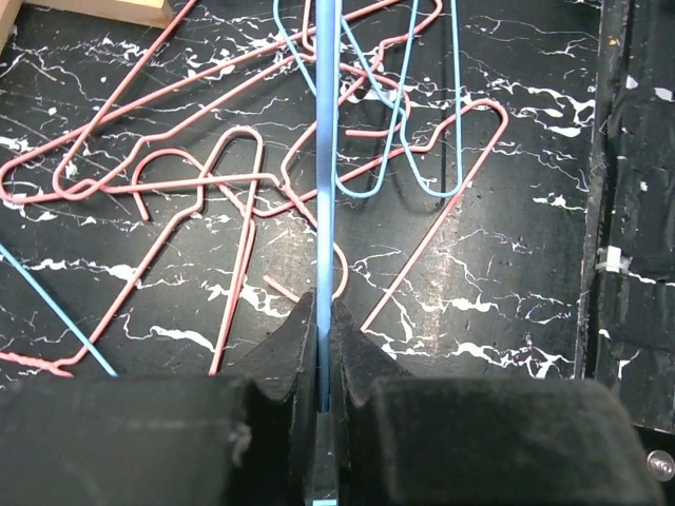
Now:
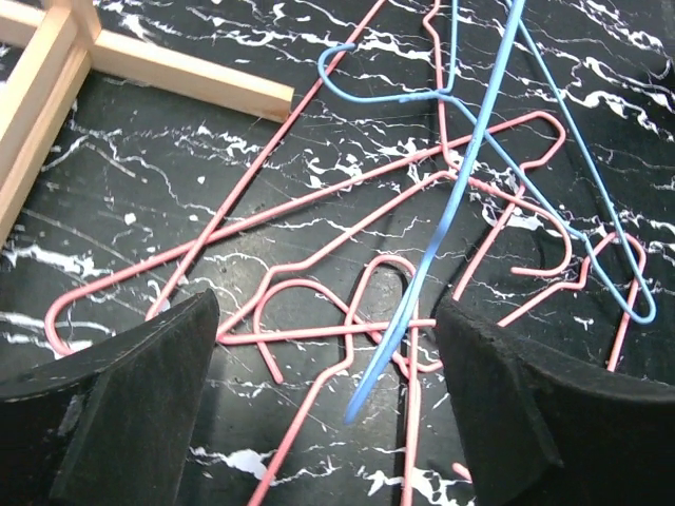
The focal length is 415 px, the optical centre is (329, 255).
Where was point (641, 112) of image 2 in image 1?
out of view
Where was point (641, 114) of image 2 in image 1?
out of view
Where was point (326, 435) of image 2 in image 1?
[180, 259]
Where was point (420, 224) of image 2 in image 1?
[278, 102]
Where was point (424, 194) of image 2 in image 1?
[287, 77]
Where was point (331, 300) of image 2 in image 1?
[193, 164]
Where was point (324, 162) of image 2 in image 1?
[201, 58]
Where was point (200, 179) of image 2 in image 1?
[103, 79]
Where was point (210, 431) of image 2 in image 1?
on the gripper
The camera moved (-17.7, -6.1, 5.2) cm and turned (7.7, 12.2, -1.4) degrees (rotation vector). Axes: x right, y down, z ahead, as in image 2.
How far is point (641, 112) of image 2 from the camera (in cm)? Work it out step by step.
Match in image 1: out of view, so can't triangulate
Depth ≈ 38.8 cm
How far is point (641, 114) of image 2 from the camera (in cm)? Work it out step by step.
Match in image 1: out of view, so can't triangulate
Depth ≈ 38.7 cm
